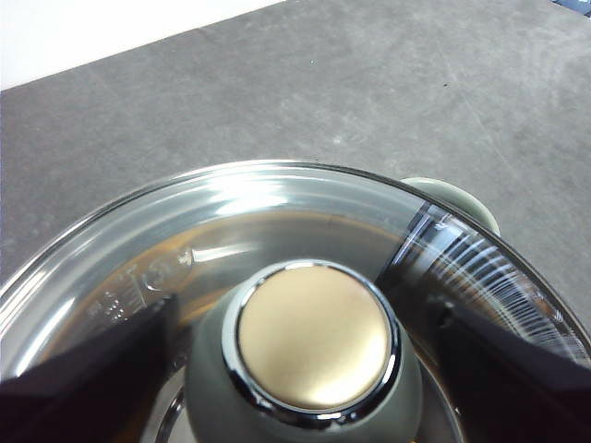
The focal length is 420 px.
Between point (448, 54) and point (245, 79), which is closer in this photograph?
point (245, 79)

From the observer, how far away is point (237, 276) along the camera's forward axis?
0.204 m

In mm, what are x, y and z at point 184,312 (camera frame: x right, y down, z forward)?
(-55, 42, 196)

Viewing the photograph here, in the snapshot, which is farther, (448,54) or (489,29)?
(489,29)

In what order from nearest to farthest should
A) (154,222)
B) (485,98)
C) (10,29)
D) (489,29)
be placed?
(154,222), (10,29), (485,98), (489,29)

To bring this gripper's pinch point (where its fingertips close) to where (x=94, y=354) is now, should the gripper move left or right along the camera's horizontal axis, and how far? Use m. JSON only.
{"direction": "left", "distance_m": 0.045}

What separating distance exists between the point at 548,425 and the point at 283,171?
0.525 ft

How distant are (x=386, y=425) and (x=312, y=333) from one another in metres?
0.028

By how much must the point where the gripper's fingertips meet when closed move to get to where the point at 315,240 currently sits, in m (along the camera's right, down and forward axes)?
(0.007, -0.018, 0.073)

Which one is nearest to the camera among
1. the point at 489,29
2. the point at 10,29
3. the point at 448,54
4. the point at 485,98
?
the point at 10,29

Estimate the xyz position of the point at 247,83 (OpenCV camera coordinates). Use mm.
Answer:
(-65, -164, 496)

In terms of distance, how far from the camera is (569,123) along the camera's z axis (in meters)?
0.495

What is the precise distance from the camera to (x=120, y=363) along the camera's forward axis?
9.6 cm

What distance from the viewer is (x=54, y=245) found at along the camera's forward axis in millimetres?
182

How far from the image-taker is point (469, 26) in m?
0.630

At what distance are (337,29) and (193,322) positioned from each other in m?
0.521

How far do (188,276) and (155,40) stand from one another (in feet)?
1.485

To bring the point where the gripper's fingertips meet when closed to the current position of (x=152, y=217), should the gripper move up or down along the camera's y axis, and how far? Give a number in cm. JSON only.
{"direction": "up", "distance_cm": 2.9}

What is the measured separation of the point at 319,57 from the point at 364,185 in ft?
1.266

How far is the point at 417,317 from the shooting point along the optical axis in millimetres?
196

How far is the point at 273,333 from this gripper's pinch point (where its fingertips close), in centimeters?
2.6

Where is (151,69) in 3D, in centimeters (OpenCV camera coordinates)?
(-17.8, -18.1, 49.9)

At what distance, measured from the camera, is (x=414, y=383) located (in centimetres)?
11.9

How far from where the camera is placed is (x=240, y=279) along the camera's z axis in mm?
204

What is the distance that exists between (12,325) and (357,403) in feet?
0.462

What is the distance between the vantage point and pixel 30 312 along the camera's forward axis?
166 mm

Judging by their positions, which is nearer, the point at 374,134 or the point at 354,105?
the point at 374,134
